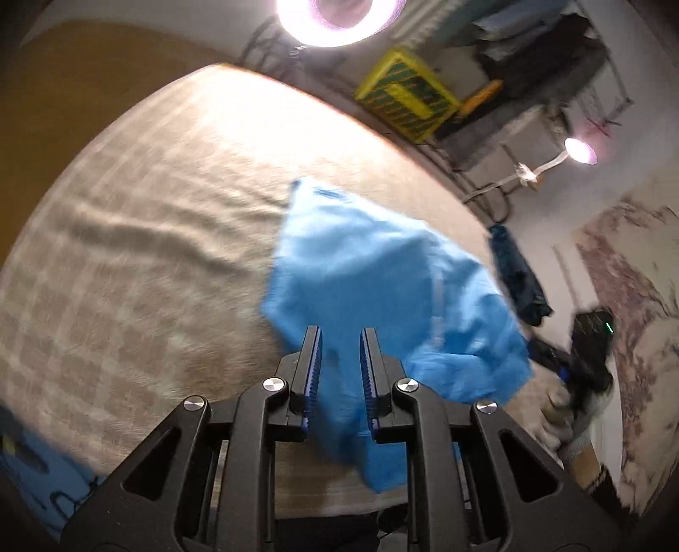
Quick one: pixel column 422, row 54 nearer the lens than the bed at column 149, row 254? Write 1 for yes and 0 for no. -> 0
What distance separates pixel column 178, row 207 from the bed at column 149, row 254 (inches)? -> 2.1 inches
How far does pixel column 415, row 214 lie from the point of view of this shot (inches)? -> 17.3 inches
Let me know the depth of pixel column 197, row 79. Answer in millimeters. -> 310 millimeters
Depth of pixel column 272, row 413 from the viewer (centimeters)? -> 6.9 centimeters
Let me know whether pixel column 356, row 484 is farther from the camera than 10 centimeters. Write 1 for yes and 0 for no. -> 1
